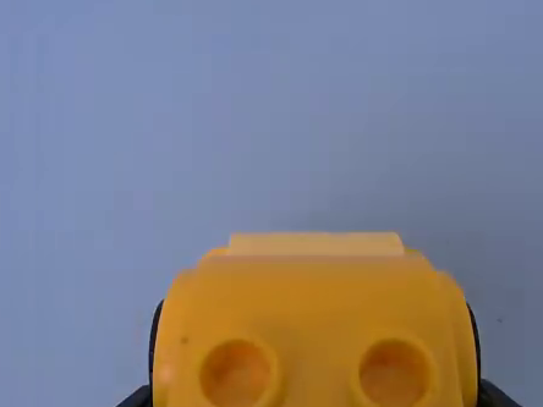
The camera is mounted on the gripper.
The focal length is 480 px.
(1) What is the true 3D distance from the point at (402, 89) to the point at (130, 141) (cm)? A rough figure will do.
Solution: 9 centimeters
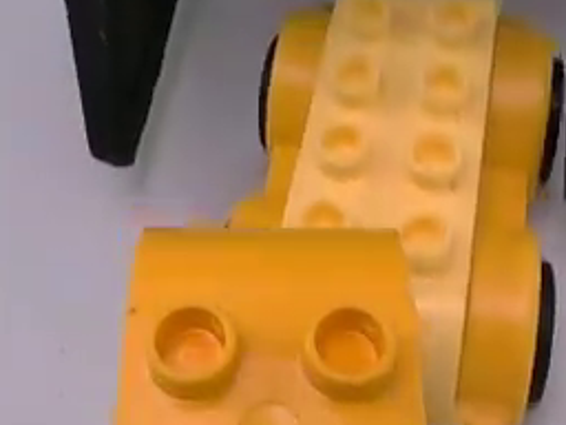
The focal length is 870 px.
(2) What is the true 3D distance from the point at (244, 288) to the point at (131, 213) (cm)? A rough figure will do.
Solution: 11 centimeters
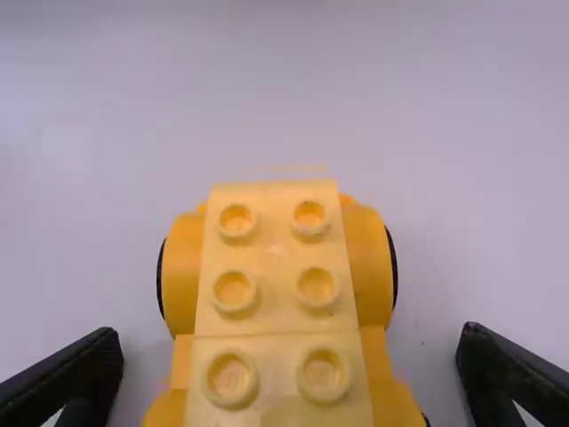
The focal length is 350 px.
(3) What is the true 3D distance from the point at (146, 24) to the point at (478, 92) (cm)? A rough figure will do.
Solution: 19 centimeters
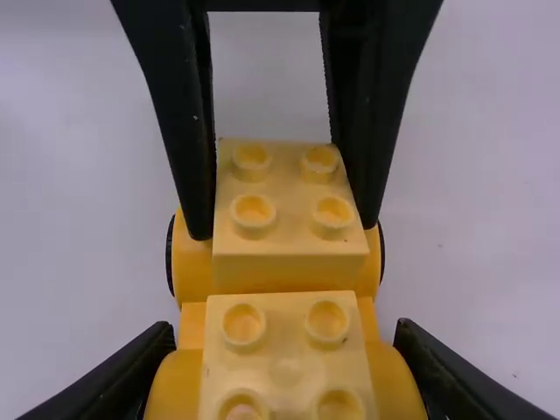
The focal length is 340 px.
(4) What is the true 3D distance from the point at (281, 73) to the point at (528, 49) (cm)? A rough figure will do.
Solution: 17 centimeters
